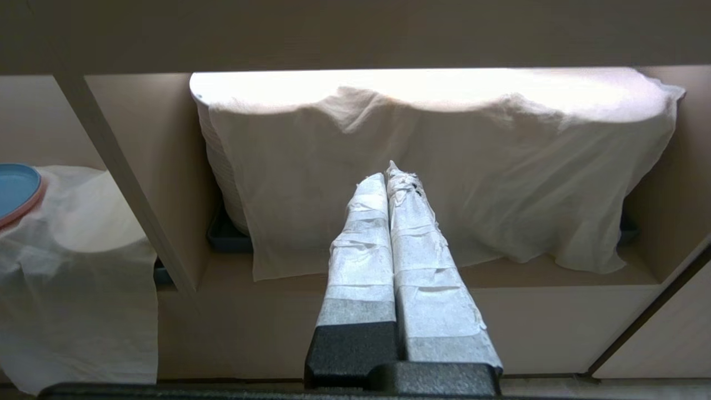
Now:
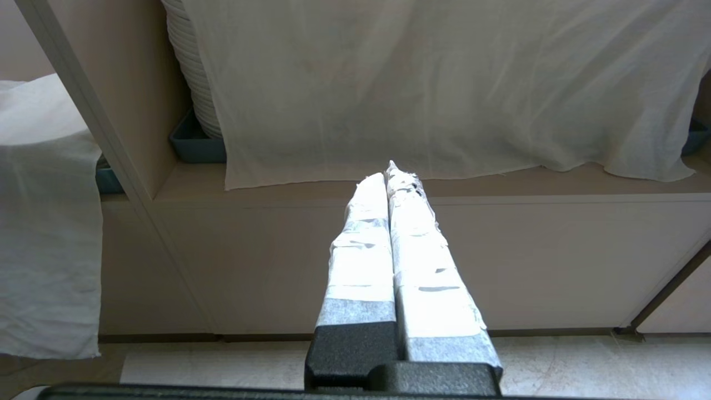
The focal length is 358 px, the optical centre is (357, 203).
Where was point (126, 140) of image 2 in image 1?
[180, 252]
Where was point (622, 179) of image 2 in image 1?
[569, 270]
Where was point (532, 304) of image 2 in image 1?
[503, 357]
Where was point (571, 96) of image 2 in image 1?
[527, 209]
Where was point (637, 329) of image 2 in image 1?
[593, 375]
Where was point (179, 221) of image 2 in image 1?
[216, 304]
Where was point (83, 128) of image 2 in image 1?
[143, 235]
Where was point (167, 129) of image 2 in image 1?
[206, 229]
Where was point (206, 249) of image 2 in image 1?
[237, 321]
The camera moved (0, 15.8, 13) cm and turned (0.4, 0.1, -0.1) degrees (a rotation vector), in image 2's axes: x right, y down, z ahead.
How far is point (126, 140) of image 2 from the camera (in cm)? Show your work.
In image 1: (180, 252)
Lens distortion: small
Corrected for the turn = (180, 252) rotated by (-0.4, -0.1, 0.1) degrees = (179, 254)
Parallax in y = 254 - 140 = 114 px
Pixels from centre = 254 - 203 = 51 px
Depth = (focal length * move down - pixels from centre * move ahead) / parallax = (358 * 15.8 - 51 * 13) / 114 = (5656.4 - 663) / 114 = 4993.4 / 114 = 43.8 cm
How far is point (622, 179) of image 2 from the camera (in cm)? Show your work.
In image 1: (569, 270)
Lens distortion: small
Corrected for the turn = (569, 270) rotated by (-0.4, -0.1, 0.1) degrees = (568, 273)
Parallax in y = 273 - 179 = 94 px
Pixels from centre = 273 - 203 = 70 px
Depth = (focal length * move down - pixels from centre * move ahead) / parallax = (358 * 15.8 - 70 * 13) / 94 = (5656.4 - 910) / 94 = 4746.4 / 94 = 50.5 cm
